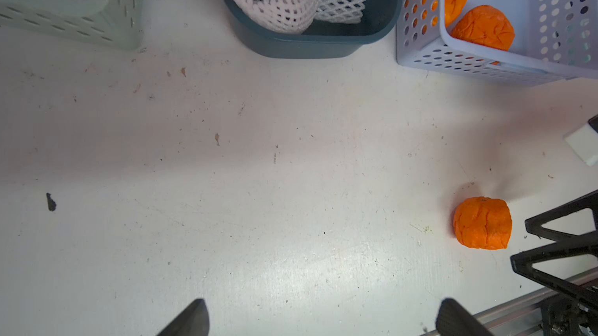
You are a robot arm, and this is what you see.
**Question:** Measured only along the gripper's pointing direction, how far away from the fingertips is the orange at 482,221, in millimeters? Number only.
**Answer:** 176

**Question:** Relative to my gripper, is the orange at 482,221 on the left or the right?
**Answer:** right

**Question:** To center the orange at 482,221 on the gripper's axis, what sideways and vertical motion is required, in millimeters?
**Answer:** 181 right, then 98 down

